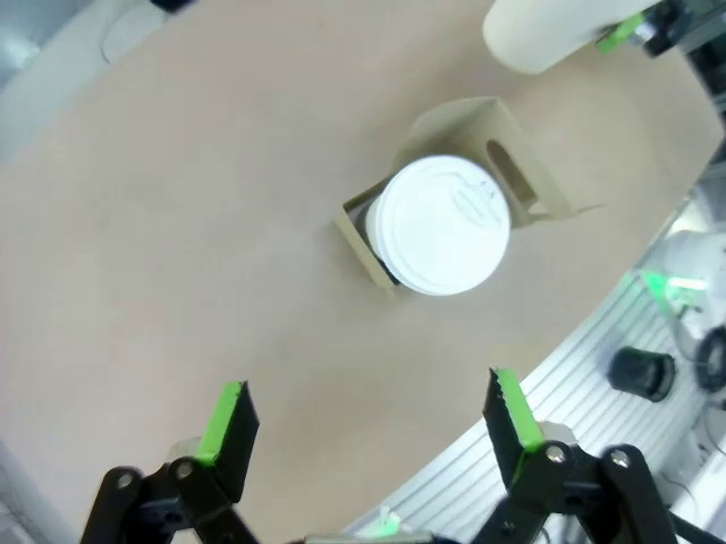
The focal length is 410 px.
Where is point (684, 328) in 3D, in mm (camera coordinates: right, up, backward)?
(634, -99, -629)

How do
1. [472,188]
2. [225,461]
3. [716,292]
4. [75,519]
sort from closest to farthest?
[225,461]
[472,188]
[75,519]
[716,292]

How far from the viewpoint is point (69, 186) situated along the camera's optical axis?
382 mm

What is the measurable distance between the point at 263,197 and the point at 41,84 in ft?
5.232

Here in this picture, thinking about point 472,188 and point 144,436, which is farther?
point 144,436

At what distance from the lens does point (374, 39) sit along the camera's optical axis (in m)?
0.431

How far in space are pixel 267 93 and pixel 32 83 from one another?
159.3 cm

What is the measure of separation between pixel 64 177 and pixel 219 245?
0.220 meters

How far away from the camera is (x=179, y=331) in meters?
0.401

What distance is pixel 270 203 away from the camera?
0.415 m

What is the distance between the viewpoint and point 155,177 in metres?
0.398

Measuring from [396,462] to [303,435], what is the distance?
10.9 centimetres

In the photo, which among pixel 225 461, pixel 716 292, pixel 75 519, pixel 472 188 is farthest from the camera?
pixel 716 292

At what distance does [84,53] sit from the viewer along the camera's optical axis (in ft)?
3.913

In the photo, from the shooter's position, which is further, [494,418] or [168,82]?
[168,82]

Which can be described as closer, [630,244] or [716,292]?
[630,244]

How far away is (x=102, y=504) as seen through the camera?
7.6 cm

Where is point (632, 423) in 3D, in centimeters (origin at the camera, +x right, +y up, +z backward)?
(52.3, -28.2, -64.2)

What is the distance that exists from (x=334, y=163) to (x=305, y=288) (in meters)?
0.135

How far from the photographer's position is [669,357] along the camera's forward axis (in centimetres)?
54.2

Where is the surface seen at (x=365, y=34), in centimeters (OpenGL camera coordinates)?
(0.4, 29.0, -43.0)

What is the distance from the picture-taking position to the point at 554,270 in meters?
0.457

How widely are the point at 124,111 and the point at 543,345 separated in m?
0.566
